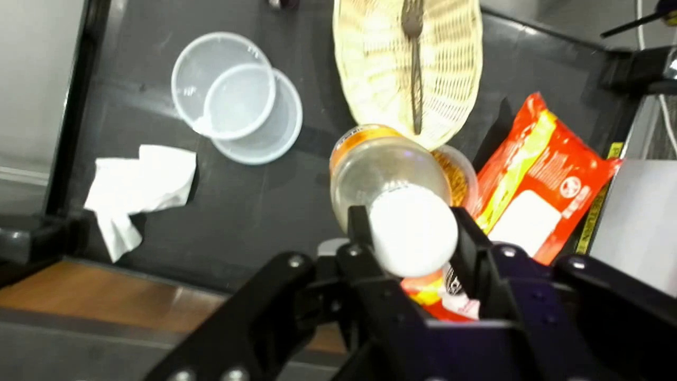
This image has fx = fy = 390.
Input: In this image, is the point at <274, 191> over 0.29 m away from the camera? Reply YES or NO.
Output: YES
Input: Which is the more distant of the point at <657, 224> and the point at <251, 332>?
Output: the point at <657, 224>
Input: Depth estimate for the point at <381, 55>, please. Give it in m. Roughly is fine.
Output: 0.47 m
Input: How far away does the point at <126, 236> sit from the point where this was shot in m? Roughly is fine.
Output: 0.47 m
